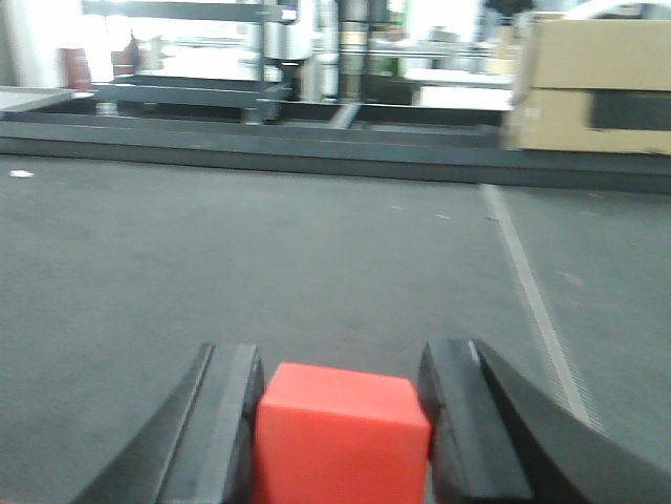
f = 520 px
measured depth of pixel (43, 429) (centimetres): 46.5
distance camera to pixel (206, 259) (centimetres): 77.0
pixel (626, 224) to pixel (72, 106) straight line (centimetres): 179.6
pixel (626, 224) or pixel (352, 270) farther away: pixel (626, 224)
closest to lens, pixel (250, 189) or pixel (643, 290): pixel (643, 290)
